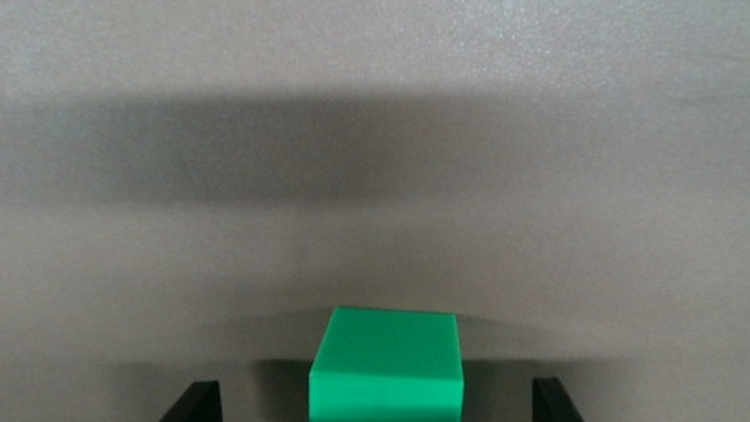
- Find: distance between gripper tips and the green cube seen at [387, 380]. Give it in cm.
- Around 4.8cm.
